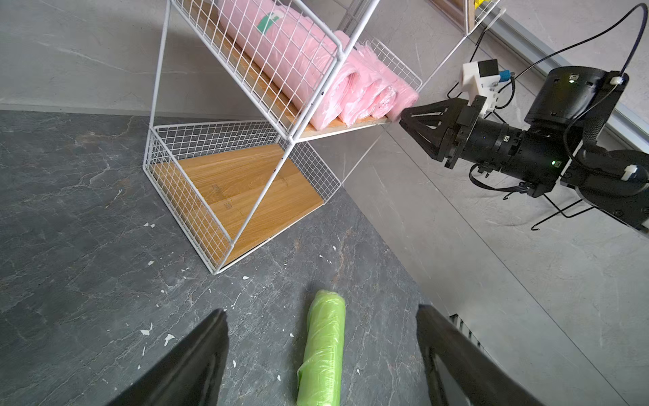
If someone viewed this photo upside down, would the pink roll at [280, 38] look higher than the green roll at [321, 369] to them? no
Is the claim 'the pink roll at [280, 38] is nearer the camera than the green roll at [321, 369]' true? yes
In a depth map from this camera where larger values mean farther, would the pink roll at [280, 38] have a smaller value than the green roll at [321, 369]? yes
